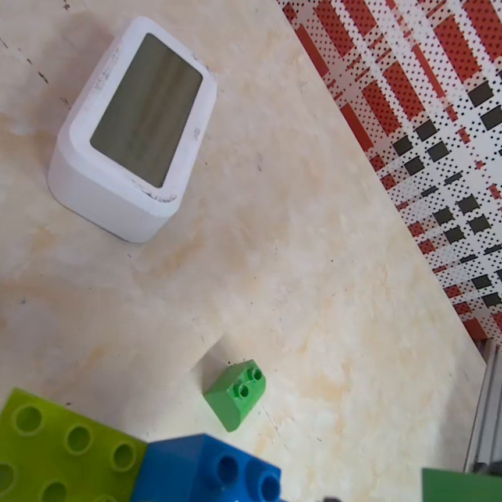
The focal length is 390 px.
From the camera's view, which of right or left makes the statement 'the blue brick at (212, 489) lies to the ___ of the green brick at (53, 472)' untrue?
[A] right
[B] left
[B] left
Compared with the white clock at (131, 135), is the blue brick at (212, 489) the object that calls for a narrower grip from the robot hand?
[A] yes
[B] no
[A] yes
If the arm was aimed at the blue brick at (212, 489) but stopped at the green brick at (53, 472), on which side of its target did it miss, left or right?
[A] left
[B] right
[A] left
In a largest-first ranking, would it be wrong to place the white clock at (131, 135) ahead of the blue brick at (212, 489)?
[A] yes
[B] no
[B] no
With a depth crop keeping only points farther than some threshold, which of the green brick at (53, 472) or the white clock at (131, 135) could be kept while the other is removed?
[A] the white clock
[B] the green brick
[A] the white clock
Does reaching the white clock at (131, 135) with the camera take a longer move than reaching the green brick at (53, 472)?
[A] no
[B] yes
[B] yes
